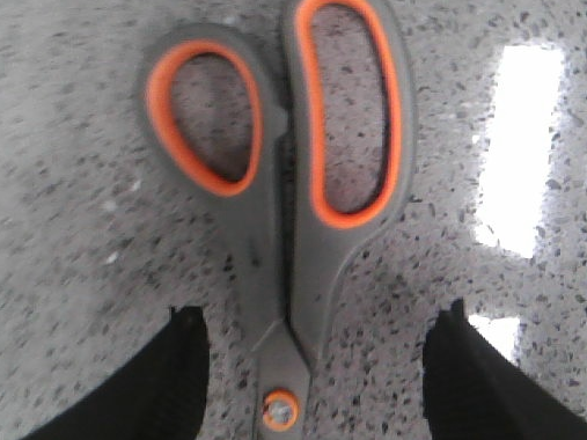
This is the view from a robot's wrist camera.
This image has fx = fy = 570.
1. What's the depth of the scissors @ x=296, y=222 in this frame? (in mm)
159mm, roughly.
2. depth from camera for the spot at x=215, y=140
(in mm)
I'd say 170mm.
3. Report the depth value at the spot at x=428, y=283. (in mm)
Depth: 165mm.
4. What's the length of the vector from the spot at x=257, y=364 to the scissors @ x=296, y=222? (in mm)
Somewhere around 47mm.
